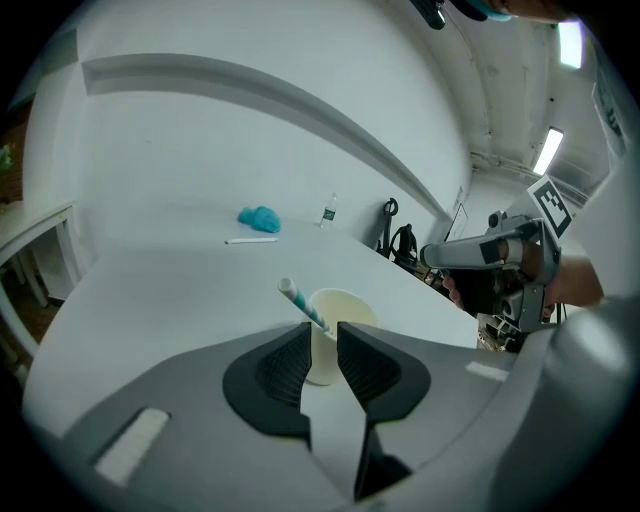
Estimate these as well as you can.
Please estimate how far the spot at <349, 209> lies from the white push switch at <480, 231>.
I can't tell, because I don't see any white push switch.
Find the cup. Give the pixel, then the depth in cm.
<350, 306>, 18.3 centimetres
